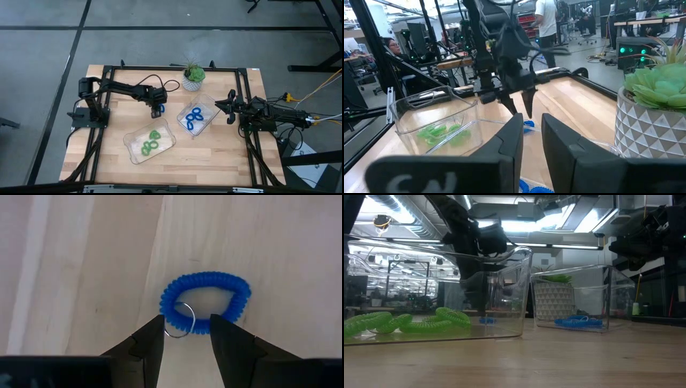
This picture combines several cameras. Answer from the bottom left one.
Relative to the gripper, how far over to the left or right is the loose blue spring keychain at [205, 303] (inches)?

Something like 0.5 in right.

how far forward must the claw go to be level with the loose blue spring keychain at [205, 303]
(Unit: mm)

Looks like 13 mm.

